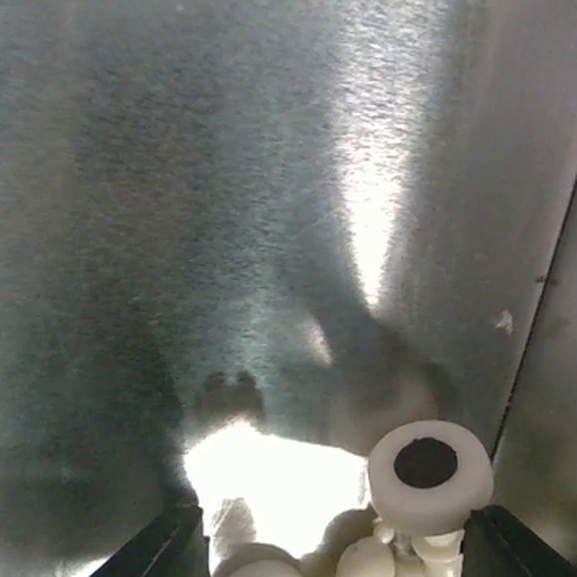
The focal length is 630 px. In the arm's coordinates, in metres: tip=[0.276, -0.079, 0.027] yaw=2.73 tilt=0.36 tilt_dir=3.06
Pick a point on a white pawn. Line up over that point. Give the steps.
White pawn: pixel (367, 568)
Where the gripper would land: (312, 502)
Error right in the picture ≈ 0.007 m
Error up in the picture ≈ -0.008 m
Picture right, in the arm's axes = (cos(yaw), sin(yaw)) = (cos(2.73), sin(2.73)) = (-0.916, 0.400)
Picture up, in the arm's axes = (-sin(yaw), cos(yaw)) = (-0.400, -0.916)
Move = error right · picture right + error up · picture up = 0.007 · (-0.916, 0.400) + (-0.008) · (-0.400, -0.916) = (-0.003, 0.010) m
New position = tip + move = (0.276, -0.079) + (-0.003, 0.010) = (0.273, -0.069) m
Length of the move = √((-0.003)² + 0.010²) = 0.010 m
Lined up already (within 0.02 m)? 0.010 < 0.02, so yes
